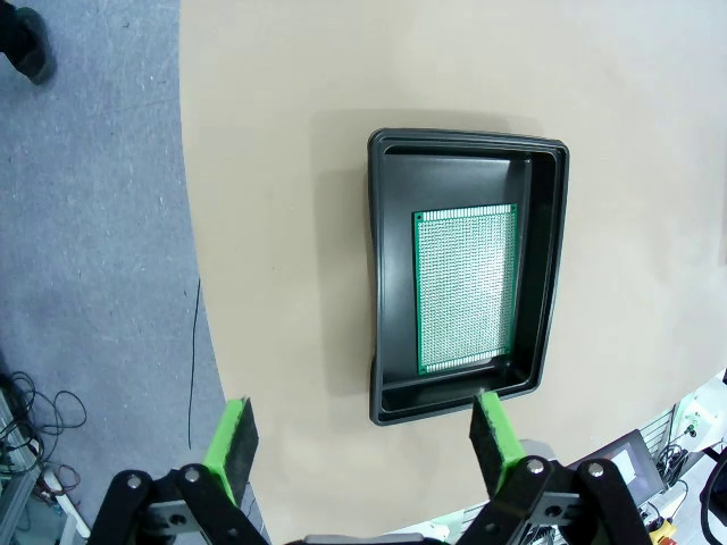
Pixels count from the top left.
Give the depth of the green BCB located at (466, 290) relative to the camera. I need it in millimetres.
287 mm
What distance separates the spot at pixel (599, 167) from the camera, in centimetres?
29.3 cm
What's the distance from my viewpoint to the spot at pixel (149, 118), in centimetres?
94.3 cm
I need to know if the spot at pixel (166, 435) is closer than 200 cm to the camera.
yes
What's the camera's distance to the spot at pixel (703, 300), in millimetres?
404 mm
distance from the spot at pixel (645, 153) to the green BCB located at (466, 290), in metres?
0.228 m
